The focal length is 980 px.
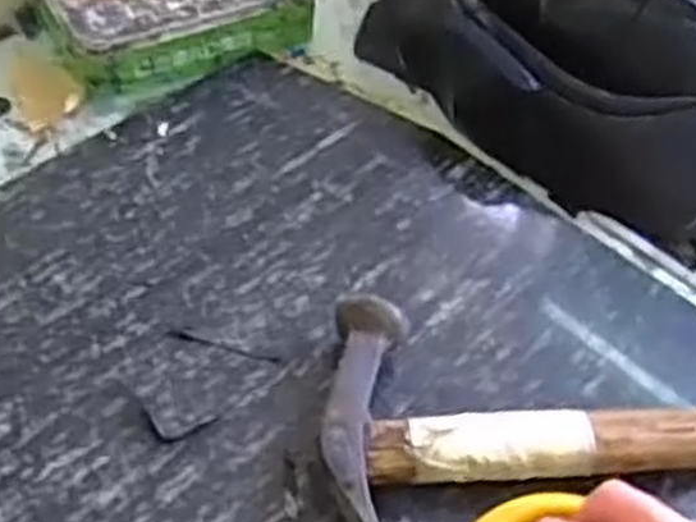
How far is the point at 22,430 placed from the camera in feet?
1.353

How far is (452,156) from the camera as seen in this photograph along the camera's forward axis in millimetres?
538

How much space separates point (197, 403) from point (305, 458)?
5.2 centimetres

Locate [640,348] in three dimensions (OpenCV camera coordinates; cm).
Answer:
(14.0, 4.1, 46.5)

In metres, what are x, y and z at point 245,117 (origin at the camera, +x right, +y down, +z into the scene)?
(-0.056, -0.081, 0.543)

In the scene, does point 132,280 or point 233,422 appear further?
point 132,280

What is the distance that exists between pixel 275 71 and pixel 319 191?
0.099 metres

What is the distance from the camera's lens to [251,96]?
55.3cm

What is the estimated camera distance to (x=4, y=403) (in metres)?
0.419

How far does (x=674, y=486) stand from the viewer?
0.424m

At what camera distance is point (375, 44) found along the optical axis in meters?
0.624

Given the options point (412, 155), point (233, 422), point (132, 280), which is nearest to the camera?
point (233, 422)

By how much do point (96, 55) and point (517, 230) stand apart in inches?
9.79

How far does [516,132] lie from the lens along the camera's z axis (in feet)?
1.756

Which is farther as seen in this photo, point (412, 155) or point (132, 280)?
point (412, 155)

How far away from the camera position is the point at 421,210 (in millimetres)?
509

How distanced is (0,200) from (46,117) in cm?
8.1

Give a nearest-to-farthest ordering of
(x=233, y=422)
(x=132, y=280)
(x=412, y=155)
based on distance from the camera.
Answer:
1. (x=233, y=422)
2. (x=132, y=280)
3. (x=412, y=155)

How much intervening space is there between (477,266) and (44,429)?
0.212m

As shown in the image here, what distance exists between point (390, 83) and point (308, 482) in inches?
11.13

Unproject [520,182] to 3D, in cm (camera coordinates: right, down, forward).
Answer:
(9.9, -4.6, 54.9)

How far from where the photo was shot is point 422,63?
598 mm
